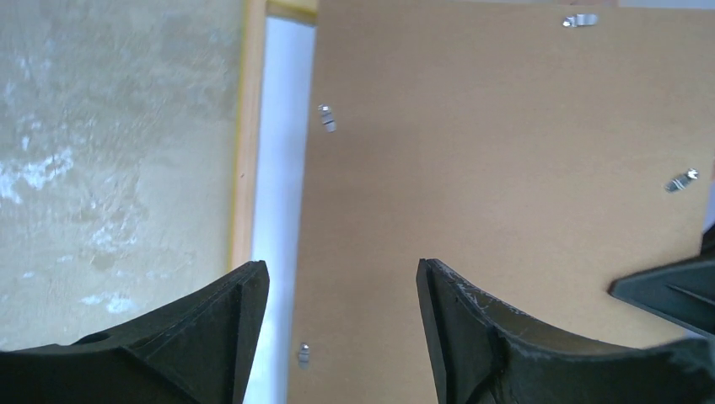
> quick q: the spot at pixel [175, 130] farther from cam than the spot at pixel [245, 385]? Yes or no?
Yes.
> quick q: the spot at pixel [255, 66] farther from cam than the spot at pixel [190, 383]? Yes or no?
Yes.
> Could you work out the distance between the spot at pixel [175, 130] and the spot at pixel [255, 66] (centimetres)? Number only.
8.4
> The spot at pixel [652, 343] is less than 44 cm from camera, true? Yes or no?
Yes.
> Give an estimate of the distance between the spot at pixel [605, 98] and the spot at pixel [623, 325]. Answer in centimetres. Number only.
17.3
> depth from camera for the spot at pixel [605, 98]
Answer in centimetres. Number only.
26.7
